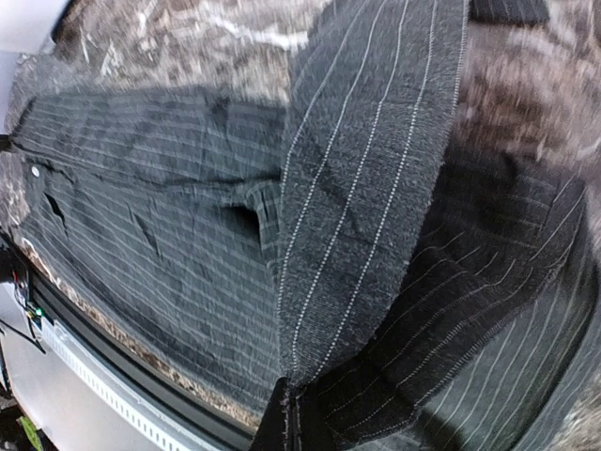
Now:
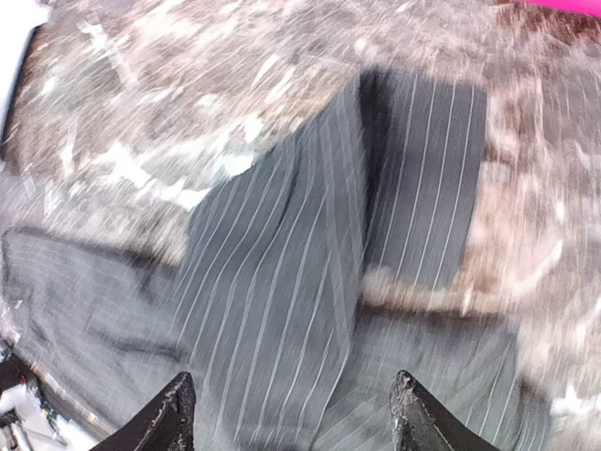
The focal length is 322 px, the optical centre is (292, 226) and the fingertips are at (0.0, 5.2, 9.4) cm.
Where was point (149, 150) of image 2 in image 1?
[242, 3]
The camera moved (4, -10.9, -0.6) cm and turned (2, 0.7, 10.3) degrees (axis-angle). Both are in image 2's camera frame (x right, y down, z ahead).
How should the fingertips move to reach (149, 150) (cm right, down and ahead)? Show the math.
Same point in image 1: (242, 3)
Lens distortion: too large to triangulate
Depth by eye: about 23.9 cm
Right of the camera: about -11.5 cm
Down from the camera: about -6.1 cm
From the fingertips = (right, down, depth) - fingertips = (-11.5, -6.1, 23.9) - (0.0, 5.2, 9.4) = (-11.5, -11.3, 14.5) cm
If I closed now, would that point be between the fingertips? no
